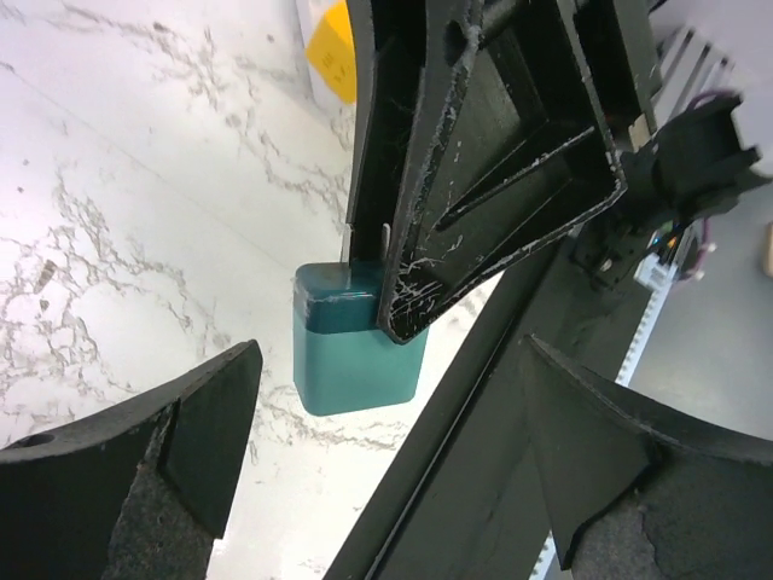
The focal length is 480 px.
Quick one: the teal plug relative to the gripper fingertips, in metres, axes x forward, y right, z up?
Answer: (-0.003, -0.012, -0.005)
